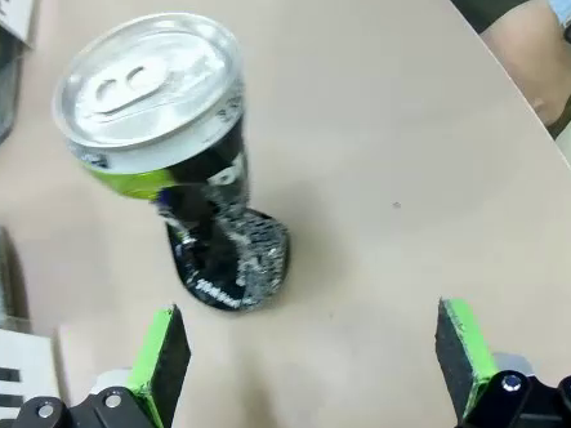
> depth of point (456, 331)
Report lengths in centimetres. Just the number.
11.9
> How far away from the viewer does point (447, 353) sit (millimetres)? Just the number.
128
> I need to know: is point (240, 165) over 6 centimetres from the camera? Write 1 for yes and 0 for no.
1
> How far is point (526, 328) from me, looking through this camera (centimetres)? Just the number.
19.1
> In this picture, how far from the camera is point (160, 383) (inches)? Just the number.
4.5
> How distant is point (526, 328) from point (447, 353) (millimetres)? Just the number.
90
